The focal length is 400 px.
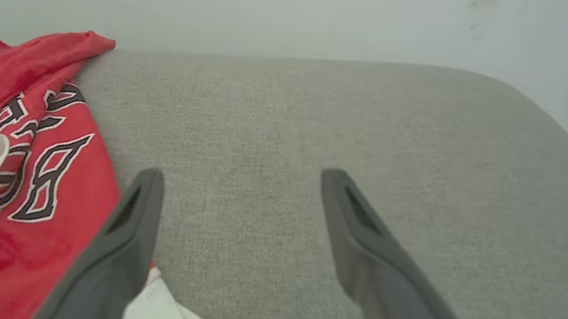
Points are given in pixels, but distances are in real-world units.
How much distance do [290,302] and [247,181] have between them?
0.087 m

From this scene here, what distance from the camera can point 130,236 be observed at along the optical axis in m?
0.080

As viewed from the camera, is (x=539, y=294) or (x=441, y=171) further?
(x=441, y=171)

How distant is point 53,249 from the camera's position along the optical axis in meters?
0.190

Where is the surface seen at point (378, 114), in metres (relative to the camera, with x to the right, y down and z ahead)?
(0.079, -0.039, 0.349)

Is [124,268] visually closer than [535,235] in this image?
Yes

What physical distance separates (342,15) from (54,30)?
431 mm

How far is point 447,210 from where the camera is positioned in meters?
0.269

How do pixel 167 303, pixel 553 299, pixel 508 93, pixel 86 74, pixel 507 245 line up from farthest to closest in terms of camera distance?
1. pixel 508 93
2. pixel 86 74
3. pixel 507 245
4. pixel 553 299
5. pixel 167 303

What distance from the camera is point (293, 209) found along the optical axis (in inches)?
9.77

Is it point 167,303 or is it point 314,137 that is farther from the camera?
point 314,137

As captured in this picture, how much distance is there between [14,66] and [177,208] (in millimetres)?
181

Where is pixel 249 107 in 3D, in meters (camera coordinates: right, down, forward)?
(-0.030, -0.044, 0.331)

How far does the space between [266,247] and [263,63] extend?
0.253m

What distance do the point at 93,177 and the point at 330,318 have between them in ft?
0.495

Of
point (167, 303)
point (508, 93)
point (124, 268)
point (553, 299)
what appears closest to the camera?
point (124, 268)

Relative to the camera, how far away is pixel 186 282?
0.200 metres

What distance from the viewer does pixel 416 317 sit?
7.0cm

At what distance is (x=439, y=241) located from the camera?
248mm

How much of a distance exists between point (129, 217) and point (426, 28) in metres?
0.608

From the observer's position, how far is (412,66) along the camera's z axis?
466 mm

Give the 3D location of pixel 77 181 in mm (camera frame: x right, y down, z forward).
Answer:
(-120, 13, 217)

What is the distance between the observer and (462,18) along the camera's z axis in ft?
1.969
